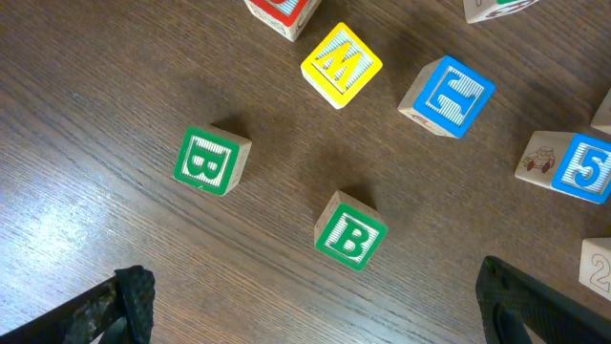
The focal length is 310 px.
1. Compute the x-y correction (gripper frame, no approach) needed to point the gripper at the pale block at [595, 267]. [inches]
right by 6.9 and down by 2.4
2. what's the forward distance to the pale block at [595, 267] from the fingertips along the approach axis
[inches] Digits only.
2.8
